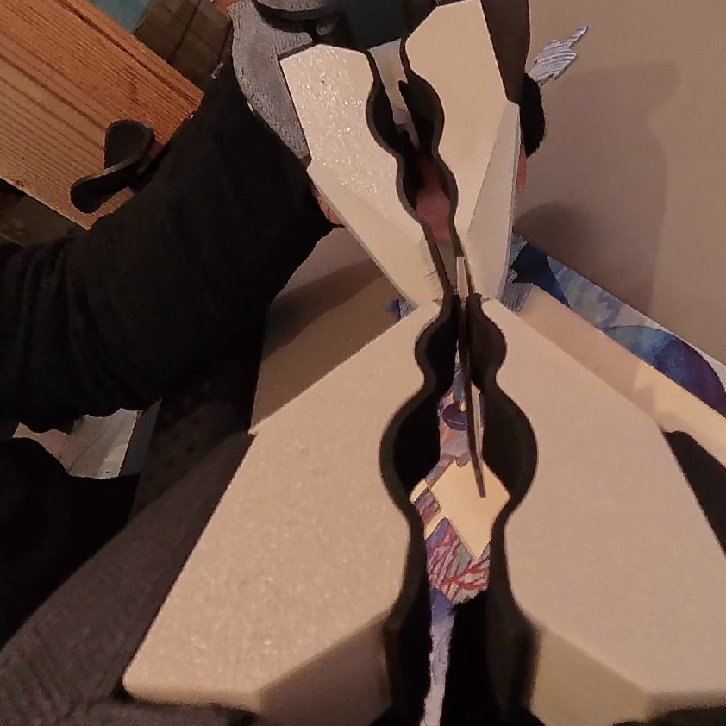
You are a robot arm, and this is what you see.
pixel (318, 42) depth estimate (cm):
22.4
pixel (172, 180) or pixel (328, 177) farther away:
pixel (172, 180)
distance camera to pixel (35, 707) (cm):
6.6
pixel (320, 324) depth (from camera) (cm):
43.7
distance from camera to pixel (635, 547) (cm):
7.4
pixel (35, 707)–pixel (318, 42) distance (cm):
20.6
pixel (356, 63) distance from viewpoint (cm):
20.8
